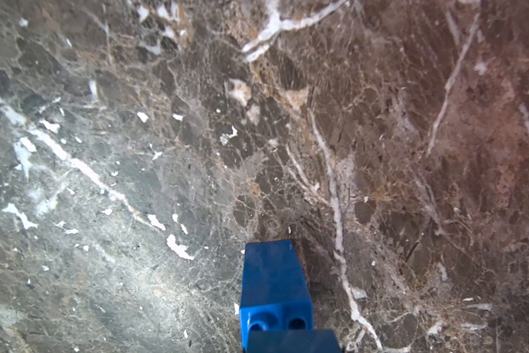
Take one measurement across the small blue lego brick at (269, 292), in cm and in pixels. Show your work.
True span ≈ 3.2 cm
Edge pixels: (241, 296), (307, 288)
Span in the image = √((307 - 241)² + (296 - 288)²) = 66 px
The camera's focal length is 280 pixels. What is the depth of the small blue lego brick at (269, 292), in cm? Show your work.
Depth = focal length · true span / span in the image = 280 · 3.2 / 66 = 13.6 cm
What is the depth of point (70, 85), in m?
0.16
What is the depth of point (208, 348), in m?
0.21
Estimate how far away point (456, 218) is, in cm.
21.0
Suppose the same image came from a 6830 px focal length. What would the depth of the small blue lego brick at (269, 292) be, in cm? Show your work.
Depth = focal length · true span / span in the image = 6830 · 3.2 / 66 = 331.2 cm
